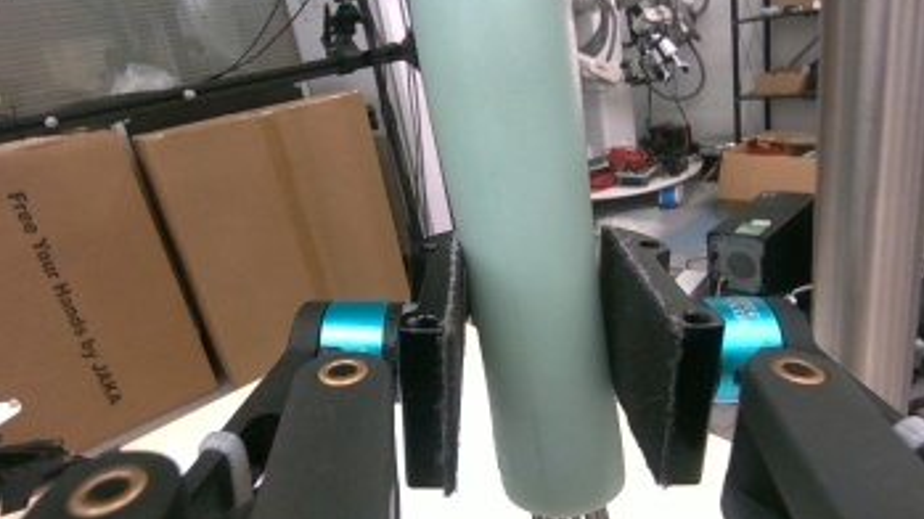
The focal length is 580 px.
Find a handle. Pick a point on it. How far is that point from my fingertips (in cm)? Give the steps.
Where the fingertips would meet: pixel (519, 289), depth ≈ 11.2 cm
Handle: pixel (509, 139), depth ≈ 8.7 cm
Ahead = object depth − fingertip depth = 8.7 − 11.2 = -2.5 cm
Right of the fingertips ≈ -0.3 cm
Down from the fingertips ≈ -2.4 cm
Straight-line distance = √(ahead² + right² + down²) = √((-2.5)² + (-0.3)² + (-2.4)²) = 3.5 cm
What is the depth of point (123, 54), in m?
2.51
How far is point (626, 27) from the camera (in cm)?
335.7
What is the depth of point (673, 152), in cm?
332.7
